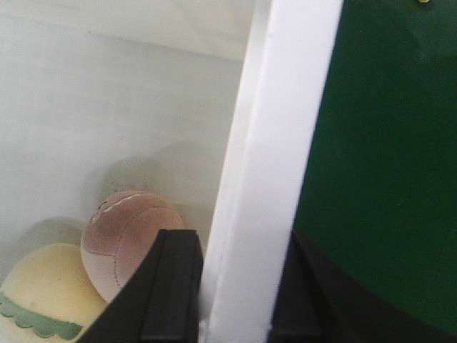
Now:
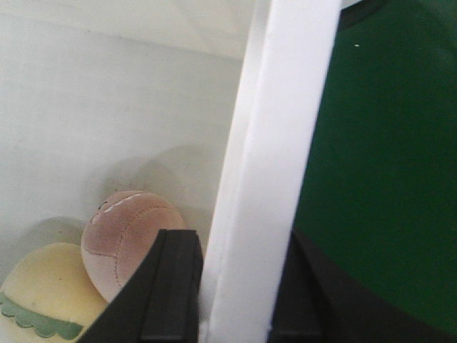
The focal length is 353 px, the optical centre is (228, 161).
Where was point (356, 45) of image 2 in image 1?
hidden
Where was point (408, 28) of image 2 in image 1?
[353, 16]
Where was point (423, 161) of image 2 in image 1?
[371, 143]
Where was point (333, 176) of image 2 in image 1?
hidden
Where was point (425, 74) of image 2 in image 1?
[371, 59]
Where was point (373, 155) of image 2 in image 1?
[323, 141]
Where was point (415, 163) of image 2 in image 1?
[364, 146]
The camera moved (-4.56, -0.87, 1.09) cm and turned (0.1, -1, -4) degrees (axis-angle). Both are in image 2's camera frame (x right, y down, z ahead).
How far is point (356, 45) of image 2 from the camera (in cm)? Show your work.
Match in image 1: hidden, so can't triangulate
Depth ≈ 45.8 cm
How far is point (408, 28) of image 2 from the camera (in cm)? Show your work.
Match in image 1: (353, 16)
Lens distortion: small
Corrected for the turn = (353, 16) rotated by (-0.1, 1, 4) degrees = (370, 25)
Disparity in x = 370 - 408 = -38 px
Pixels from centre = 370 - 228 = 142 px
Depth = (focal length · move right - pixels from centre · move ahead) / disparity = (353 · (-4.56) - 142 · 1.09) / (-38) = (-1609.68 - 154.78) / (-38) = -1764.46 / (-38) = 46.4 cm
